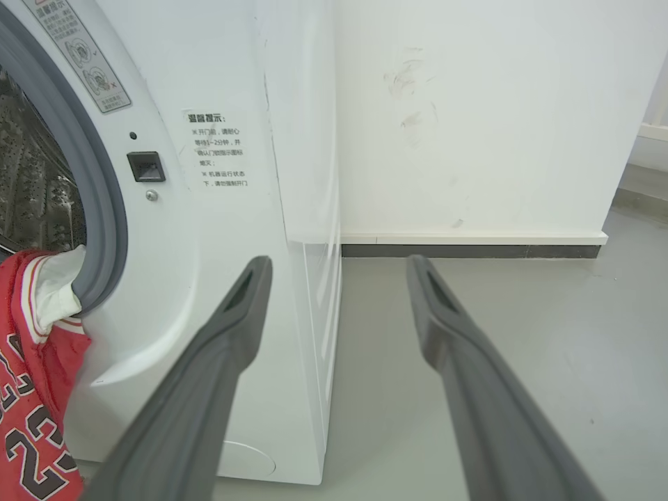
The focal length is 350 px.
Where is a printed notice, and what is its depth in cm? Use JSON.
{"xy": [216, 143], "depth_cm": 21.1}
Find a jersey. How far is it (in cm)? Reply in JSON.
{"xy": [21, 303], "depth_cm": 32.8}
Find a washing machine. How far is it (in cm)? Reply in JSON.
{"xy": [115, 124], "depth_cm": 23.0}
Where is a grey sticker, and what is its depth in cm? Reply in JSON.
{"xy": [68, 25], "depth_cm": 19.8}
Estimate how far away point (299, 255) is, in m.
0.29
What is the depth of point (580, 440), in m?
0.52
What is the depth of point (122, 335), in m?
0.35
